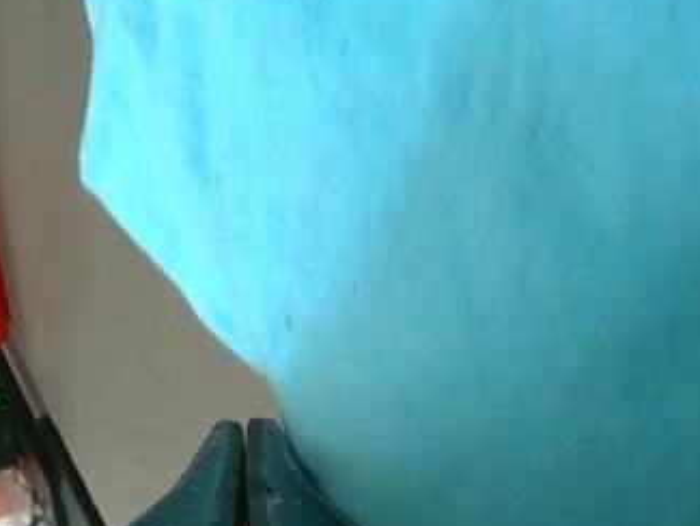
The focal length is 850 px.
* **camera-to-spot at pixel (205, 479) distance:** 0.11 m
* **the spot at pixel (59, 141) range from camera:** 0.29 m
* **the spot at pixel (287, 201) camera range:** 0.12 m
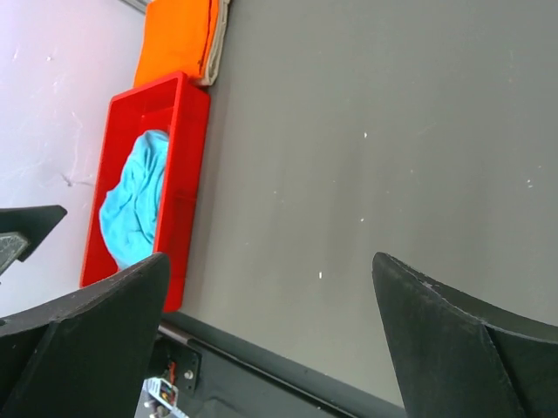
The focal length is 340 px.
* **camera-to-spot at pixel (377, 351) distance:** 0.38 m
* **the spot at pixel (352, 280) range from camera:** 0.41 m
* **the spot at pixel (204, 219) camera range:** 0.61 m
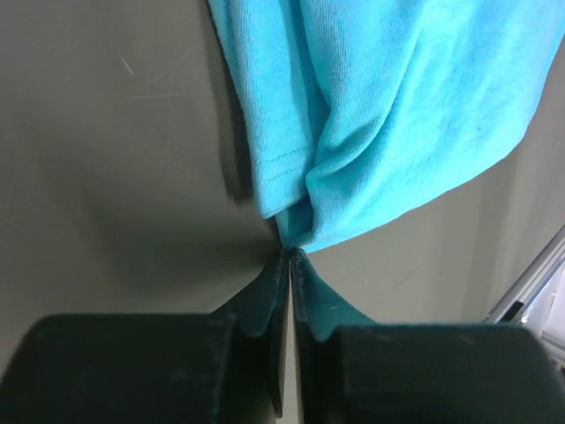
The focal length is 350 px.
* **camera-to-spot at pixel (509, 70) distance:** 0.16 m
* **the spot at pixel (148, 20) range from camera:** 0.09 m
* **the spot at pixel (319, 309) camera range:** 0.08 m
